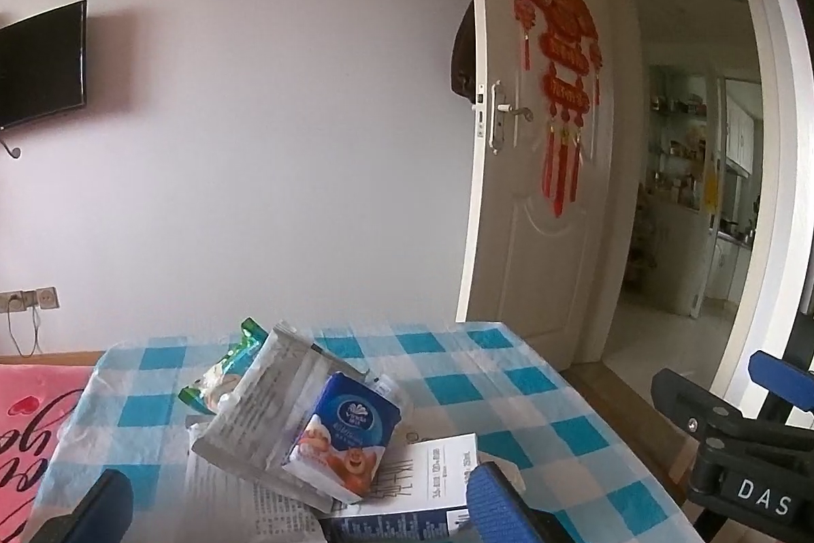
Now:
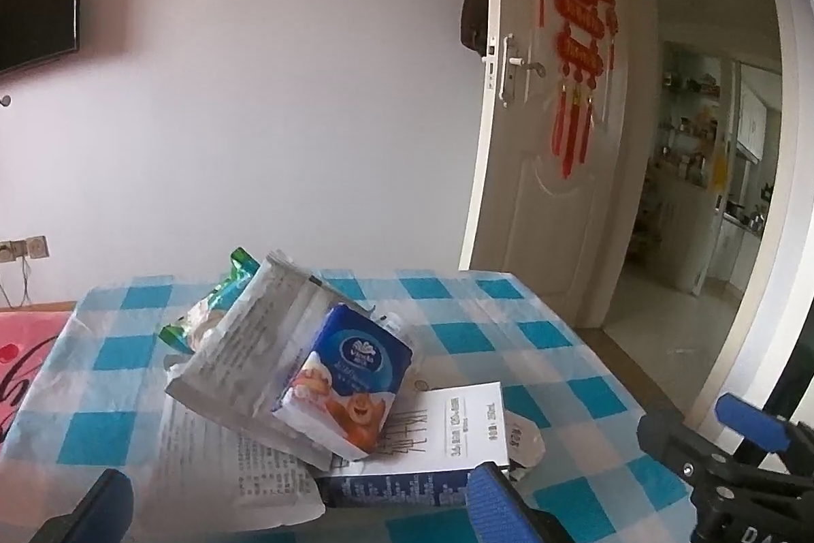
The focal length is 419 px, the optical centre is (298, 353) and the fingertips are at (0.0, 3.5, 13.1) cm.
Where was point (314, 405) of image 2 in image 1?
[316, 460]
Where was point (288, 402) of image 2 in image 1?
[295, 458]
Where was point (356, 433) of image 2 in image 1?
[352, 481]
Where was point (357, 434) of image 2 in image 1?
[353, 482]
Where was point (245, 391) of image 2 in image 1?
[259, 448]
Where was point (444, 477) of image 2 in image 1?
[427, 516]
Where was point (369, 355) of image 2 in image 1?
[362, 416]
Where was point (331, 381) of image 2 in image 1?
[330, 439]
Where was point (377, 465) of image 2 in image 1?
[370, 507]
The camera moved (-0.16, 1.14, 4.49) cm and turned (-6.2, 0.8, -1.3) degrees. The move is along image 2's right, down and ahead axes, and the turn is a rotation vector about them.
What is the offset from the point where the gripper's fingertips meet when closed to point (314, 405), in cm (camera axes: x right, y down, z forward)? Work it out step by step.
In image 1: (316, 460)
Lens distortion: small
Without the rotation = (316, 460) rotated by (6.2, -0.8, 1.3) degrees = (308, 413)
Disparity in y = 413 - 405 = 8 px, too small to triangulate
Depth ≈ 20.4 cm
Right of the camera = (x - centre x) * depth / focal length = (314 - 298) * 20.4 / 419 = 0.8 cm
Down from the camera = (y - centre y) * depth / focal length = (405 - 353) * 20.4 / 419 = 2.5 cm
From the fingertips = (right, down, depth) - fingertips = (0.8, 2.5, 20.4) - (0.0, 3.5, 13.1) = (0.8, -1.0, 7.3) cm
Is that point where the fingertips would close? no
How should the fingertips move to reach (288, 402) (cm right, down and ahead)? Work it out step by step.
In image 1: (295, 458)
Lens distortion: small
Without the rotation = (295, 458) rotated by (6.2, -0.8, 1.3) degrees = (287, 411)
Disparity in y = 411 - 402 = 9 px, too small to triangulate
Depth ≈ 20.4 cm
Right of the camera = (x - centre x) * depth / focal length = (288 - 298) * 20.4 / 419 = -0.5 cm
Down from the camera = (y - centre y) * depth / focal length = (402 - 353) * 20.4 / 419 = 2.4 cm
From the fingertips = (right, down, depth) - fingertips = (-0.5, 2.4, 20.4) - (0.0, 3.5, 13.1) = (-0.5, -1.1, 7.3) cm
Is that point where the fingertips would close? no
